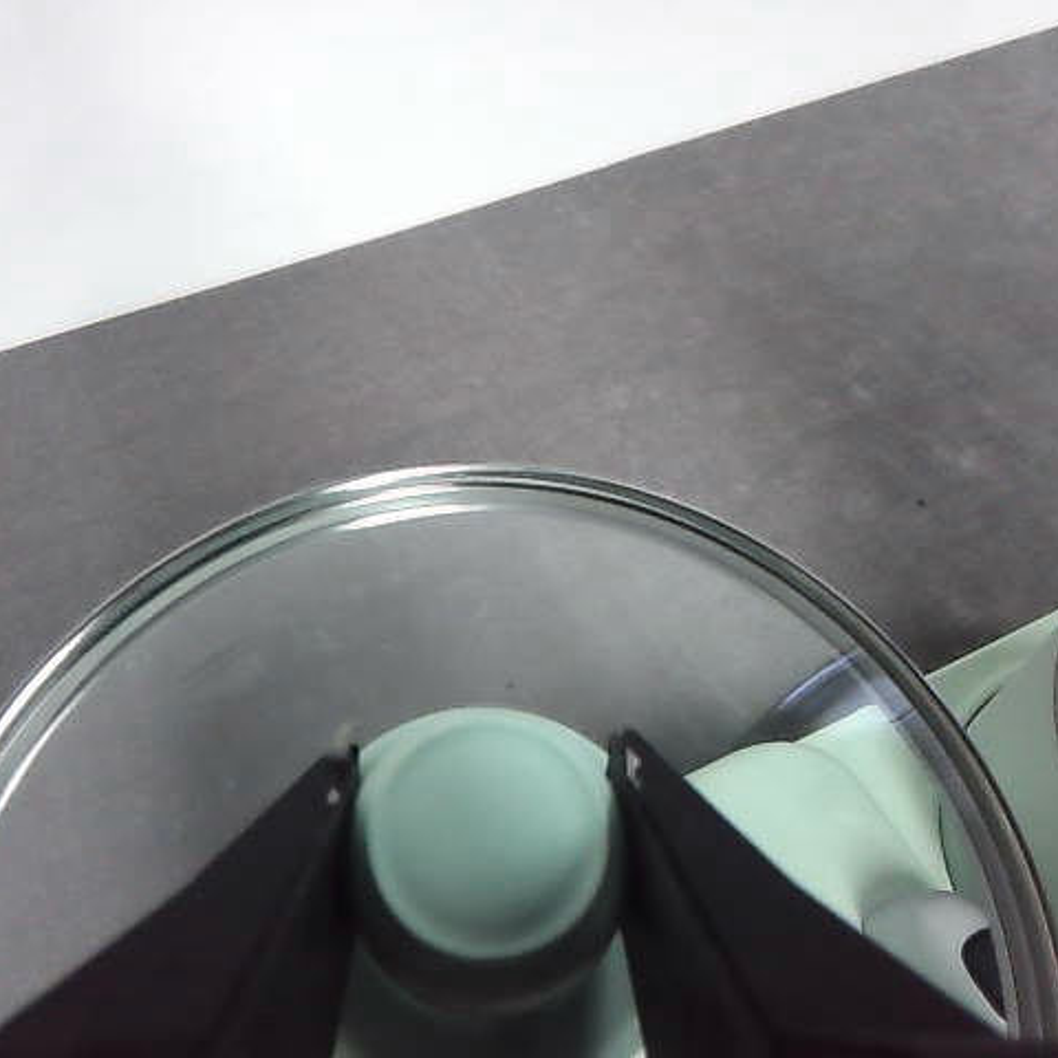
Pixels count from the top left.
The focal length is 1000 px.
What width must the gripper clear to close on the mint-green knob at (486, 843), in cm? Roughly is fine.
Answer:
The estimated width of the mint-green knob at (486, 843) is 3 cm.
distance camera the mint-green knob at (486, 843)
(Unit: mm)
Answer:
The estimated depth of the mint-green knob at (486, 843) from the camera is 101 mm.
